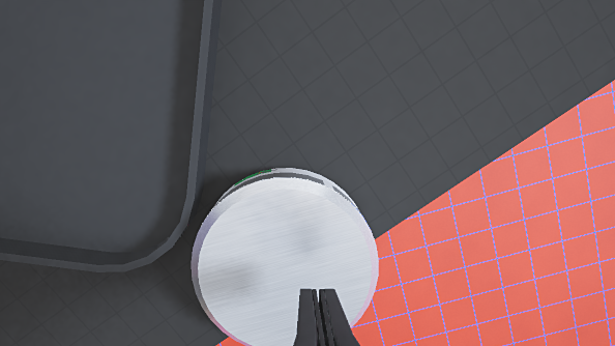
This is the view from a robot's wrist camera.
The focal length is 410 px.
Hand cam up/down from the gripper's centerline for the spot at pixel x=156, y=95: up
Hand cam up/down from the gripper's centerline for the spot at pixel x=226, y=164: up
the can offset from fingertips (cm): 1 left, then 1 up, then 3 forward
